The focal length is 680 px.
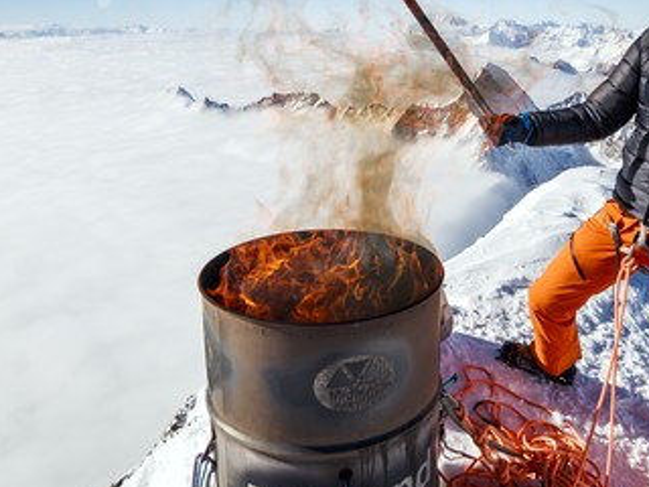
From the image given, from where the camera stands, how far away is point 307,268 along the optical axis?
3.62m

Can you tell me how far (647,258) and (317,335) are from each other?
7.93 ft

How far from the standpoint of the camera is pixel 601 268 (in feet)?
14.3

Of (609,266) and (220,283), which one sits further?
(609,266)

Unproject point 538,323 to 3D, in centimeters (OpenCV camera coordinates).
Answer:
(160, 60, 488)

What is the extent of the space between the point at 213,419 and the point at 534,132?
8.89 feet

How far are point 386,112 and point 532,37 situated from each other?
6.83ft

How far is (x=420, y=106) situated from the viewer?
5.05 m

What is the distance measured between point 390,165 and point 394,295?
1.17 metres

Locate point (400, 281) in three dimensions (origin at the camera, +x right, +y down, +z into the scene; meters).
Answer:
(0.41, 0.19, 3.51)

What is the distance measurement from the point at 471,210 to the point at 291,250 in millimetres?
53965

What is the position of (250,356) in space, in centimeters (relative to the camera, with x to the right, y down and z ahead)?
(-26, 46, 295)

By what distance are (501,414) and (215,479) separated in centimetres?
212

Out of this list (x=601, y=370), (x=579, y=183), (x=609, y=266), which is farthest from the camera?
(x=579, y=183)

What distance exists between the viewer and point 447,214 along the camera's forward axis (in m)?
54.6

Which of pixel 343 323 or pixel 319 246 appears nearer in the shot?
pixel 343 323

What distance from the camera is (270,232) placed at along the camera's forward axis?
3.96 m

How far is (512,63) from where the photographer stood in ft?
19.5

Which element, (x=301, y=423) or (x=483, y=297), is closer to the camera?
(x=301, y=423)

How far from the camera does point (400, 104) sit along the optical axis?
16.7 feet

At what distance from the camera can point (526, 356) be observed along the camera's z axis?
5.26 metres

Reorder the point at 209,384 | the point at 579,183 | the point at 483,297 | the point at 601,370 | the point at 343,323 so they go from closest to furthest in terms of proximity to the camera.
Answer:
the point at 343,323 < the point at 209,384 < the point at 601,370 < the point at 483,297 < the point at 579,183

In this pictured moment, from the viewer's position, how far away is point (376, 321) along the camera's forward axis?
2.78m
